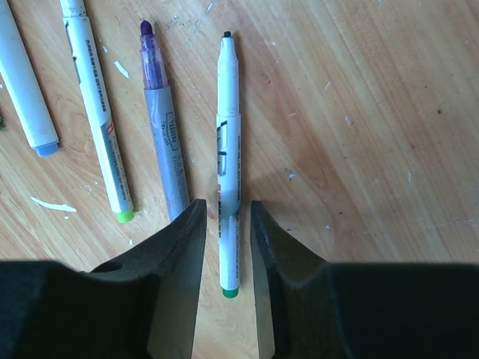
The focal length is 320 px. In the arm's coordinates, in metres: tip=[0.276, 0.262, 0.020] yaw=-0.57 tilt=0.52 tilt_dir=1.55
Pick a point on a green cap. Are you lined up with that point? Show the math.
Green cap: pixel (124, 217)
Where the gripper would land: (227, 208)
Offset right in the image ~ -0.057 m
Offset up in the image ~ -0.014 m
Image right, in the arm's axes = (cos(yaw), sin(yaw)) = (cos(-0.57), sin(-0.57)) = (0.842, -0.540)
Image up, in the arm's axes = (-sin(yaw), cos(yaw)) = (0.540, 0.842)
Move = offset right * image right + offset up * image up = -0.057 * (0.842, -0.540) + (-0.014) * (0.540, 0.842) = (-0.056, 0.019) m
Goal = tip + move = (0.276, 0.262) + (-0.056, 0.019) = (0.220, 0.281) m
Distance to move = sqrt((-0.056)**2 + 0.019**2) = 0.059 m
Lined up (within 0.02 m)? 0.059 >= 0.02, so no
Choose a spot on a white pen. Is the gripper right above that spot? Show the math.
White pen: pixel (228, 115)
Where the gripper would land: (227, 208)
Offset right in the image ~ 0.002 m
Offset up in the image ~ 0.045 m
Image right, in the arm's axes = (cos(yaw), sin(yaw)) = (cos(-0.57), sin(-0.57)) = (0.842, -0.540)
Image up, in the arm's axes = (-sin(yaw), cos(yaw)) = (0.540, 0.842)
Move = offset right * image right + offset up * image up = 0.002 * (0.842, -0.540) + 0.045 * (0.540, 0.842) = (0.026, 0.037) m
Goal = tip + move = (0.276, 0.262) + (0.026, 0.037) = (0.302, 0.299) m
Distance to move = sqrt(0.026**2 + 0.037**2) = 0.045 m
Lined up (within 0.02 m)? 0.045 >= 0.02, so no
